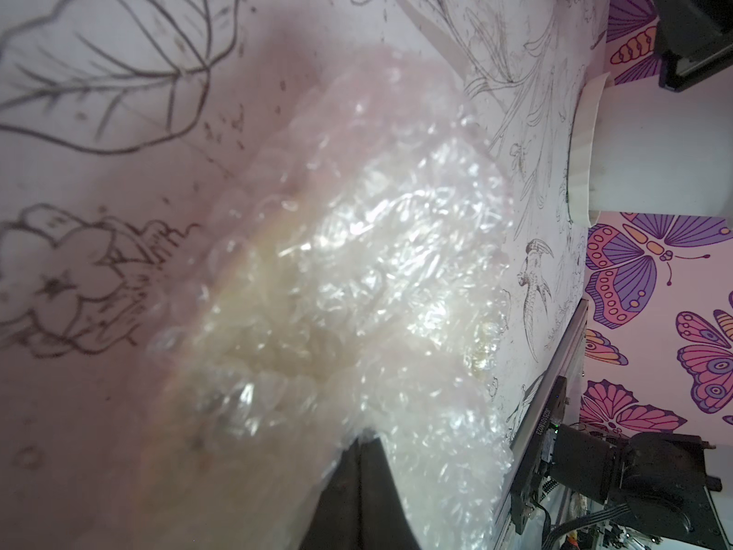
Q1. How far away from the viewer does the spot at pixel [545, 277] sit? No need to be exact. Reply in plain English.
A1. Estimated at 32 centimetres.

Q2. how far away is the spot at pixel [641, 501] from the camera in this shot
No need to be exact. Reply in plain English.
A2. About 30 centimetres from the camera.

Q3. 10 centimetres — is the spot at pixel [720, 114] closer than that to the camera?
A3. no

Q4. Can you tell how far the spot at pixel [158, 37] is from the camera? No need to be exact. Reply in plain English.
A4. Approximately 6 centimetres.

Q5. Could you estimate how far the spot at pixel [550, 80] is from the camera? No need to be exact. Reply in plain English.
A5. Roughly 25 centimetres from the viewpoint.

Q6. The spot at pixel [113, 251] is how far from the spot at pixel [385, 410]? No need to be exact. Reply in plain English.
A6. Approximately 8 centimetres.

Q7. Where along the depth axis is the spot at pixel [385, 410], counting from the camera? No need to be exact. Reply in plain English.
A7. The camera is 10 centimetres from the spot at pixel [385, 410].

